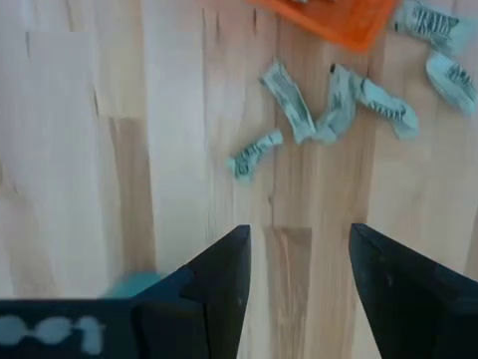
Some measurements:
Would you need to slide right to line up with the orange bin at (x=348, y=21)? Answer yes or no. yes
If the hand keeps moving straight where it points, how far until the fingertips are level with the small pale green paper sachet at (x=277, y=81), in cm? 14.4 centimetres
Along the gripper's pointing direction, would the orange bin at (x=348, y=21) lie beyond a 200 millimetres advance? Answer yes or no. no
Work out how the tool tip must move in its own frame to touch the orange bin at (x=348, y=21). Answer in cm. right by 4.0 centimetres; up by 8.4 centimetres; forward by 14.7 centimetres
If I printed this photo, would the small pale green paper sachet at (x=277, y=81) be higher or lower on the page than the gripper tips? higher
